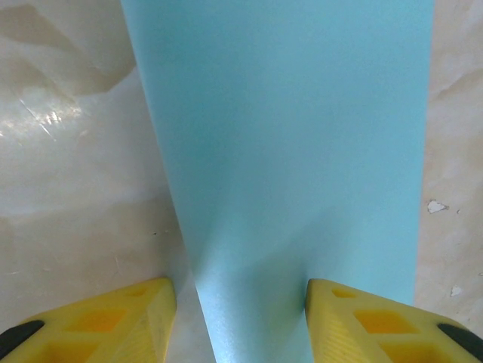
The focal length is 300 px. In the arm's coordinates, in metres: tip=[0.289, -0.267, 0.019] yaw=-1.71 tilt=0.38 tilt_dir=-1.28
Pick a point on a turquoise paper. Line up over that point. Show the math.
Turquoise paper: pixel (287, 103)
Spot straight below the gripper: (238, 292)
Offset right in the picture ≈ 0.014 m
Offset up in the picture ≈ 0.057 m
Picture right, in the arm's axes = (cos(yaw), sin(yaw)) = (cos(-1.71), sin(-1.71)) = (-0.139, -0.990)
Picture up, in the arm's axes = (-sin(yaw), cos(yaw)) = (0.990, -0.139)
Move = offset right × picture right + offset up × picture up = 0.014 × (-0.139, -0.990) + 0.057 × (0.990, -0.139) = (0.054, -0.022) m
New position = tip + move = (0.289, -0.267) + (0.054, -0.022) = (0.343, -0.289) m
Length of the move = √(0.054² + (-0.022)²) = 0.058 m
Lined up before moving (within 0.02 m)? 0.058 ≥ 0.02, so no
